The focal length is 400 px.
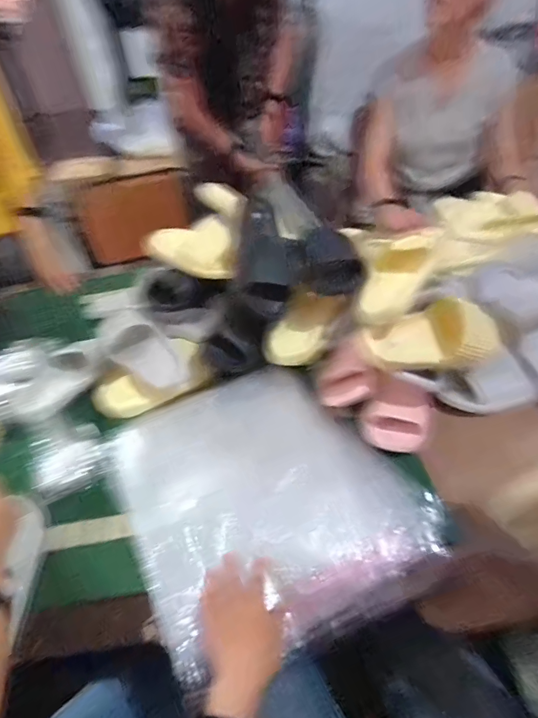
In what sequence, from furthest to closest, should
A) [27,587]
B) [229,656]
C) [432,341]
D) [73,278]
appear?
[73,278] → [432,341] → [27,587] → [229,656]

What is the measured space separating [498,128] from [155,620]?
1.40 meters

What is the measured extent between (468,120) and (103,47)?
156.6cm

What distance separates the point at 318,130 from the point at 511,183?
3.825 ft

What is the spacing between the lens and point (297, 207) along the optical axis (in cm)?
133.5

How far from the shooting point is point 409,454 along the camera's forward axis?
24.47 inches

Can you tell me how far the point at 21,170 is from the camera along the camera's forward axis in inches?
40.63

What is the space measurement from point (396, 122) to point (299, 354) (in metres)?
0.87

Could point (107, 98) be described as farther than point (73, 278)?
Yes

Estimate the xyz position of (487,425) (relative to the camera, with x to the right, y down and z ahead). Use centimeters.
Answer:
(33.8, 10.8, 64.9)

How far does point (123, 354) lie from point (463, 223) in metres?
0.91

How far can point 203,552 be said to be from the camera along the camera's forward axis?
520 mm

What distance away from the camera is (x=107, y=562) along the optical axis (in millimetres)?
544

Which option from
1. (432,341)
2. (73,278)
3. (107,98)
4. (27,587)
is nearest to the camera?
(27,587)

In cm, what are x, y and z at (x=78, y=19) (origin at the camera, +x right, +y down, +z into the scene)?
(-82.7, -144.5, 182.7)

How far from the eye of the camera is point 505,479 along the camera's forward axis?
0.55m

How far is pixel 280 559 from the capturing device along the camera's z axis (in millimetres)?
504

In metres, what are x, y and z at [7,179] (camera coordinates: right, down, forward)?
(-0.656, -0.442, 1.007)

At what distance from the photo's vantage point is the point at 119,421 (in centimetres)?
69.2

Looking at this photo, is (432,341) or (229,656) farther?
(432,341)

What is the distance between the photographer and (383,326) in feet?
2.00

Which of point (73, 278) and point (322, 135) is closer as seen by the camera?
point (73, 278)

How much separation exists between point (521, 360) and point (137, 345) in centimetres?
65.3
